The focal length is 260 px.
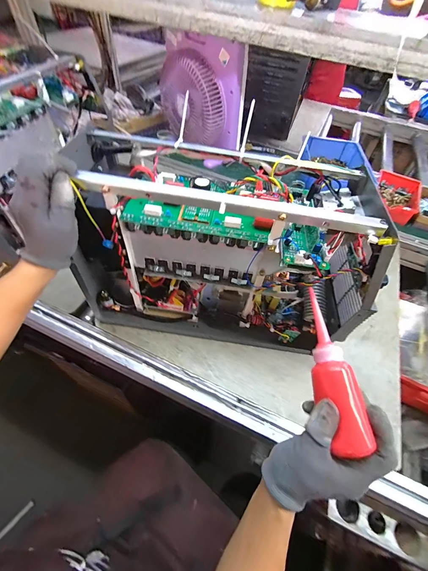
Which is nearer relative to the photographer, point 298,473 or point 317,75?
point 298,473

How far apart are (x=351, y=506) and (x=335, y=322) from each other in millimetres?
298

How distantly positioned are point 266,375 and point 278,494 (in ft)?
0.761

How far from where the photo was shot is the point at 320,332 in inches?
11.43

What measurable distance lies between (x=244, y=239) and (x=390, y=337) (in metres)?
0.427

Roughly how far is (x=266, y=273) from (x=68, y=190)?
0.285 meters

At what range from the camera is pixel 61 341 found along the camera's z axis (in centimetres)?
50.8

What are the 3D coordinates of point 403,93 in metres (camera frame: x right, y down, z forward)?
(1.216, -1.232, 1.660)

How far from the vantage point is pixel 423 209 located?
851 mm

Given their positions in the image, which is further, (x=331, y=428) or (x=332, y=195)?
(x=332, y=195)

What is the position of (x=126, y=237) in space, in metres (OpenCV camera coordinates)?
(-0.132, -0.073, 0.387)

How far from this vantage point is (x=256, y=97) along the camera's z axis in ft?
3.356

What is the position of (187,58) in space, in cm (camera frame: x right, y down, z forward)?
(-7.5, -63.2, 71.8)

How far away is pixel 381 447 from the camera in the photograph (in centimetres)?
23.8

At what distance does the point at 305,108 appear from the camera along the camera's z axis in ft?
4.552

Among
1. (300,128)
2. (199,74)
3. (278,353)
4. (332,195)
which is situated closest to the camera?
(332,195)

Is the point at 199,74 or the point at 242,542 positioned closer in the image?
the point at 242,542

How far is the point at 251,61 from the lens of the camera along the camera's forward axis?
95.9 cm

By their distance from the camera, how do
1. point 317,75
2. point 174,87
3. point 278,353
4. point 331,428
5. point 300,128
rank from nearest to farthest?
point 331,428 < point 278,353 < point 174,87 < point 300,128 < point 317,75

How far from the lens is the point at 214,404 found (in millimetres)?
462

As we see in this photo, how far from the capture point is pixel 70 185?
29.8 cm

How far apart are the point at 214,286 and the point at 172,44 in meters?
0.798

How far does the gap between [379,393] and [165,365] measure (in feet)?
1.320
